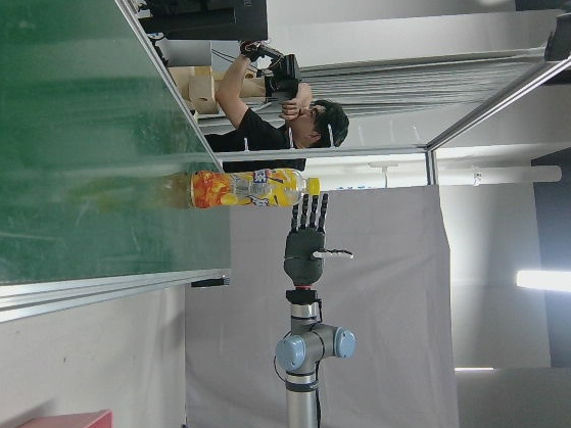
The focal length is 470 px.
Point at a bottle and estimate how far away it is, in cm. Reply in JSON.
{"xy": [279, 186], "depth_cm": 87.2}
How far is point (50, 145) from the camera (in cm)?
30.2
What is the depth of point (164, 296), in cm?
139.4
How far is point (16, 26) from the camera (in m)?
0.27
